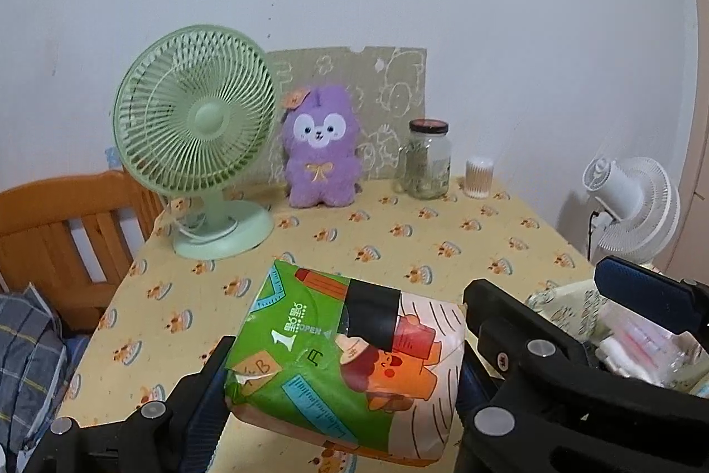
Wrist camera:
- need width of the purple plush toy
In meters, please. Answer in JSON.
- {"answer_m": 0.125}
- If I drew a straight line from the purple plush toy at (321,129) to the green desk fan at (194,109), how long would it be? In meters, please. Answer in JSON.
- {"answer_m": 0.271}
